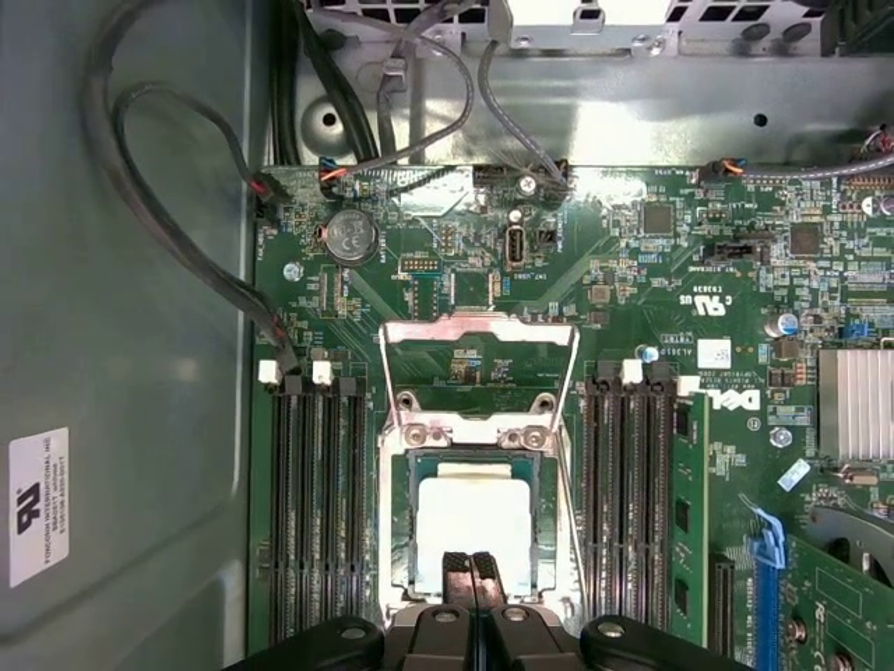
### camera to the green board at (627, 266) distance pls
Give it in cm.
Around 22.0 centimetres.

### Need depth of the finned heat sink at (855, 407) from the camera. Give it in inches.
Around 8.1 inches.

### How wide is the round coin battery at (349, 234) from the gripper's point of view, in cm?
Around 2.2 centimetres.

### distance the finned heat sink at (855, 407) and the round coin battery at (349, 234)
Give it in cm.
Around 20.4 centimetres.

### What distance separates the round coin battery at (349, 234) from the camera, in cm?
Around 21.9 centimetres.

